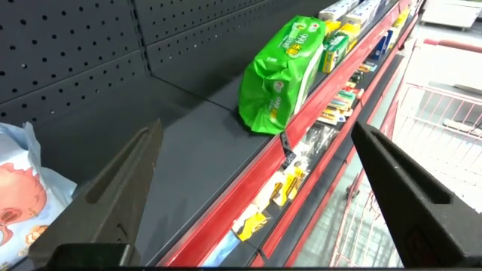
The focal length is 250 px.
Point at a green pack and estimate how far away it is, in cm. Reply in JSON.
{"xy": [282, 71], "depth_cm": 29.8}
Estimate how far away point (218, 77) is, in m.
0.50
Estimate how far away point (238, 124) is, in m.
0.39
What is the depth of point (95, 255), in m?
0.07
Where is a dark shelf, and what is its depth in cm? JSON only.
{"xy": [195, 143], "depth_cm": 36.0}
